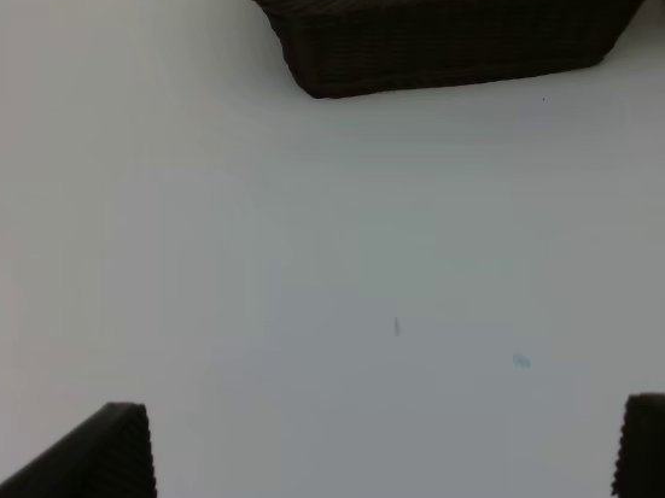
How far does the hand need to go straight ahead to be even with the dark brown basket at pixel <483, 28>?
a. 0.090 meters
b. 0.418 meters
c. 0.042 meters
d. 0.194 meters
b
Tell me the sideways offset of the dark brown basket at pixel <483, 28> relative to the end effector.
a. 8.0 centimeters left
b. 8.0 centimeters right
b
